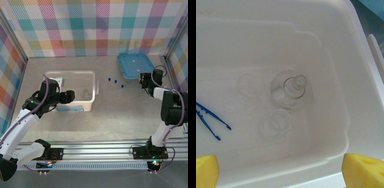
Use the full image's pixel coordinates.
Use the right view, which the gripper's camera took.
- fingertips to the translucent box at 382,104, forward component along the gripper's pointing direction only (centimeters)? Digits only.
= 9.5
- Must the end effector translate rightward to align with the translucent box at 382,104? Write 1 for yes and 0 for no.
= 1
